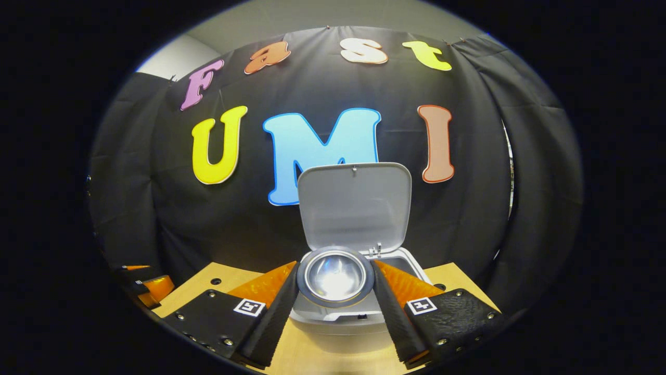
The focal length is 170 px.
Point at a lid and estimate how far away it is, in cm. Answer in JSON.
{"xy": [355, 196], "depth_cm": 26.1}
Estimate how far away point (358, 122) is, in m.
0.43
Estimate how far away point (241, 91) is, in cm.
44.1
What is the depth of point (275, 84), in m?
0.43
